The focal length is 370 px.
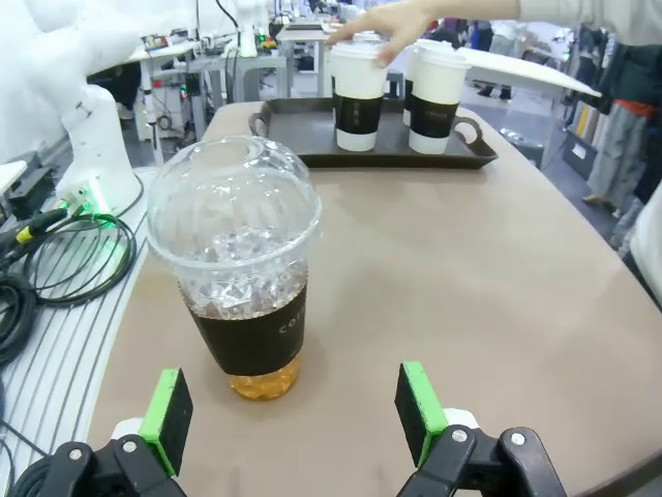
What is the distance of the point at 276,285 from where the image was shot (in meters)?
0.18

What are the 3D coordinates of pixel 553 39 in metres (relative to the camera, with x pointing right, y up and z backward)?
(3.930, 3.858, -4.964)

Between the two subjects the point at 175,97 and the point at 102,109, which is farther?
the point at 175,97

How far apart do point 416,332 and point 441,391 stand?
61 millimetres

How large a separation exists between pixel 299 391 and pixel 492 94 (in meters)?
5.23

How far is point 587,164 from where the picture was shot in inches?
102.34

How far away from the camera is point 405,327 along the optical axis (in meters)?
0.32

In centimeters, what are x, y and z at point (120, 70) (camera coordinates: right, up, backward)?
(-156.4, 139.1, -222.2)

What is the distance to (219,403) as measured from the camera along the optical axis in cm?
25.3

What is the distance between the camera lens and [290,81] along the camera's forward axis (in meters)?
2.23

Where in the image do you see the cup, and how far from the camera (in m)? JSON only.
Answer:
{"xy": [243, 280], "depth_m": 0.166}

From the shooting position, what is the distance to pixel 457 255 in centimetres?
39.5

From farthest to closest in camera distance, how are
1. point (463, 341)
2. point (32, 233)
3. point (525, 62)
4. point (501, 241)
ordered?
point (525, 62)
point (32, 233)
point (501, 241)
point (463, 341)

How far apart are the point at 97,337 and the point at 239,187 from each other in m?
0.45

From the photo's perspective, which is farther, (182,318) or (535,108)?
(535,108)

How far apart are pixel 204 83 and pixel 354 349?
7.542 feet

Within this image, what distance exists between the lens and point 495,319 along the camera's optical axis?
32.2cm

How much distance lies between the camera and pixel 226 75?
2.05 meters
